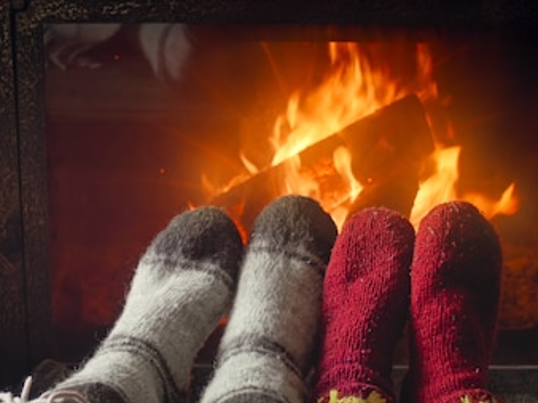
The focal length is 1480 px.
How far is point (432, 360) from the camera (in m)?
1.264
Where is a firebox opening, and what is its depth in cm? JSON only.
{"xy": [312, 144], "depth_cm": 174.5}
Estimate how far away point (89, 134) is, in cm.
173.3
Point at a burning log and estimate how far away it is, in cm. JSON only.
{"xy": [370, 164], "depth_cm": 175.3}
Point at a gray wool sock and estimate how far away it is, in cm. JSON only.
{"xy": [163, 335], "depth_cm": 129.1}
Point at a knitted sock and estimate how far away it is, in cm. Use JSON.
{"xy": [456, 336], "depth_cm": 127.9}
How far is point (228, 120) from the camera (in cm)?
173.4
